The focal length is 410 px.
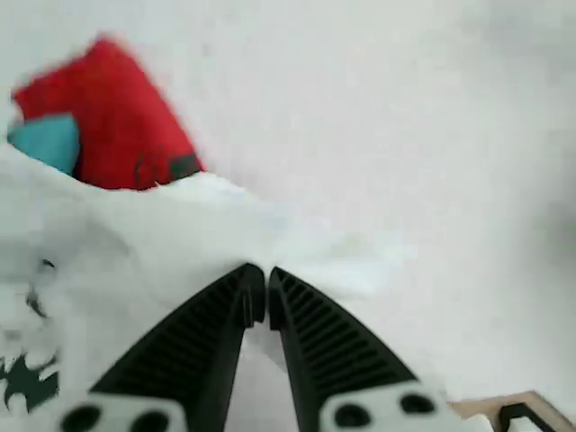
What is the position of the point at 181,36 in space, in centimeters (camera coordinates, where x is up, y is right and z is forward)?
(11.4, -6.4, 27.0)

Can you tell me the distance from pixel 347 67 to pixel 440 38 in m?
0.054

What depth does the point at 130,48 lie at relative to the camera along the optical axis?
274mm

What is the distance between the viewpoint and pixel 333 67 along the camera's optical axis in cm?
25.2

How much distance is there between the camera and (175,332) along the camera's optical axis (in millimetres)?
96

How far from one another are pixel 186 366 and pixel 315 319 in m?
0.034

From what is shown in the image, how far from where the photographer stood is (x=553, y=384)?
24.7cm

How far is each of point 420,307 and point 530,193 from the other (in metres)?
0.092

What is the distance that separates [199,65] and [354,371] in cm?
23.5

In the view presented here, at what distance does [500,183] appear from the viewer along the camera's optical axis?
239mm

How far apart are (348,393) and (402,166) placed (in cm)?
19.3

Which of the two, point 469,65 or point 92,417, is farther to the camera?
point 469,65

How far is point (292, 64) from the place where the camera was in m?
0.258

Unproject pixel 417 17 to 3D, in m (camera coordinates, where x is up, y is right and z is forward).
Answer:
(0.111, 0.080, 0.237)

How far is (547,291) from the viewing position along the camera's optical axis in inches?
9.51

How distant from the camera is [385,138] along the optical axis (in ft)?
0.820

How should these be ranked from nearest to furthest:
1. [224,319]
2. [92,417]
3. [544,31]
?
[92,417] → [224,319] → [544,31]

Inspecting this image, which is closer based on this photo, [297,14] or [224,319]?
[224,319]

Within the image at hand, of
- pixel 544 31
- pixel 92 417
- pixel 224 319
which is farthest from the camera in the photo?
pixel 544 31

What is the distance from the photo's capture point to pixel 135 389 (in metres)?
0.080

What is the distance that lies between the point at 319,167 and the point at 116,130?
0.134 meters

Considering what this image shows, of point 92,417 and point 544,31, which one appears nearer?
point 92,417

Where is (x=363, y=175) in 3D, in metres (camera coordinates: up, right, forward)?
(0.022, 0.053, 0.256)
